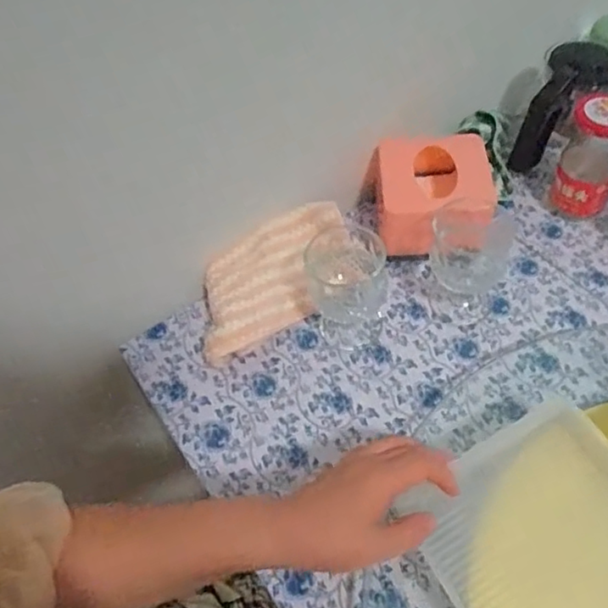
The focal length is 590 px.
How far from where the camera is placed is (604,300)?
0.55 m

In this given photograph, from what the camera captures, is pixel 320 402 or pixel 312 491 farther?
pixel 320 402

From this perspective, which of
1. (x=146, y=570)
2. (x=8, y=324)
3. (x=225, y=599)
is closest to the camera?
(x=146, y=570)

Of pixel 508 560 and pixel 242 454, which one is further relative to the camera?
pixel 242 454

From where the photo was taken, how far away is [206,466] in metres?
0.50

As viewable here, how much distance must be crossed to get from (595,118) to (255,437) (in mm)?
425

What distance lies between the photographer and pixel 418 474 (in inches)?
14.76

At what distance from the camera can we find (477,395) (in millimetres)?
504

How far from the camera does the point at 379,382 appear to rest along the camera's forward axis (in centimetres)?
52.5

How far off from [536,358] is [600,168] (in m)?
0.24

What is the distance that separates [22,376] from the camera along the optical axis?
532mm

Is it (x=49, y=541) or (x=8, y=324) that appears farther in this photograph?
(x=8, y=324)

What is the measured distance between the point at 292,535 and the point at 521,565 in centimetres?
16.4

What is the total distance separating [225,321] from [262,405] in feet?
0.27

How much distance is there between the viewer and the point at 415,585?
0.42 metres

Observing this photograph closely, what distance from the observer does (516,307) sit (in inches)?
21.93

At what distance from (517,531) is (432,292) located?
9.54 inches

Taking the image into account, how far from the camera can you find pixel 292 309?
57.8 cm

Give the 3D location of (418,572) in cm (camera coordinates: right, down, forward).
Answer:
(8.5, 19.7, 42.9)

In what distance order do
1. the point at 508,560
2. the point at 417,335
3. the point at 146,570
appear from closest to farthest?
the point at 146,570
the point at 508,560
the point at 417,335

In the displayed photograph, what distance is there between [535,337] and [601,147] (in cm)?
24.6

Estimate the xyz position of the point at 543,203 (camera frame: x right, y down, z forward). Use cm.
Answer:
(26.8, -11.1, 63.1)

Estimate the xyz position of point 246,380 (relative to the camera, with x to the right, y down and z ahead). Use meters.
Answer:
(-0.051, 0.070, 0.545)
